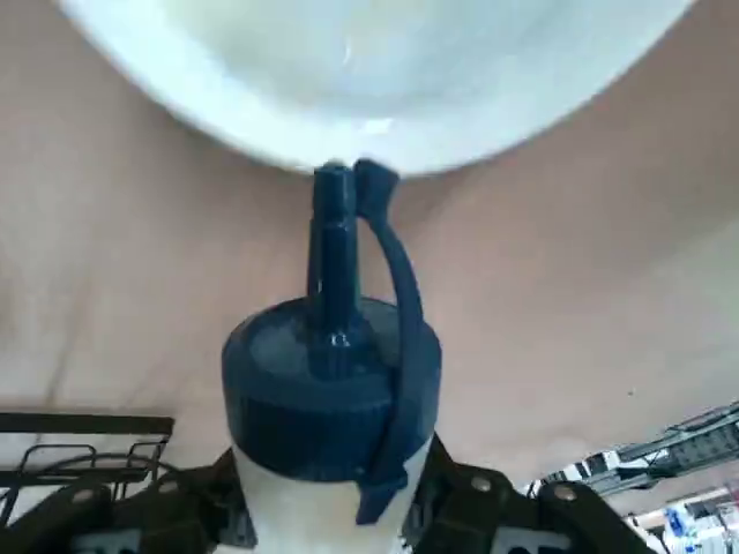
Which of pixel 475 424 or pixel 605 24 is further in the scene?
pixel 475 424

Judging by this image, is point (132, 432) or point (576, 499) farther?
point (132, 432)

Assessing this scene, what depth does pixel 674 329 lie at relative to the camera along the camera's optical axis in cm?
39.1

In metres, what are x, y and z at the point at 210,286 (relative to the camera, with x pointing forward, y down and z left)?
(0.233, 0.003, 0.085)

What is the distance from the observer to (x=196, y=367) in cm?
29.7

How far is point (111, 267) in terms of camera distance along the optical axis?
210 millimetres

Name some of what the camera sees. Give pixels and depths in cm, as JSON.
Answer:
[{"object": "white IKEA plate", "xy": [370, 69], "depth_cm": 14.9}]

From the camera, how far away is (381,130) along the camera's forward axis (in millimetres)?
160

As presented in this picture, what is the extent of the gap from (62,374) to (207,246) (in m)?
0.151

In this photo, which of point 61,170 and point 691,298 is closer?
point 61,170

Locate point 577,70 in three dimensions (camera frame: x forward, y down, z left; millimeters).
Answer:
(147, -70, -68)

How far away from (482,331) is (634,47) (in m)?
0.220

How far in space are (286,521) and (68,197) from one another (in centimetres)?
15.3

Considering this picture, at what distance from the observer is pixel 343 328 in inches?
3.66

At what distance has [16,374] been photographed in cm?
26.6

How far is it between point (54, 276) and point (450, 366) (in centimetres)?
27.7

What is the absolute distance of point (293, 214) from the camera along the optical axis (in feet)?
0.668

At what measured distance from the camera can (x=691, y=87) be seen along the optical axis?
0.187 meters
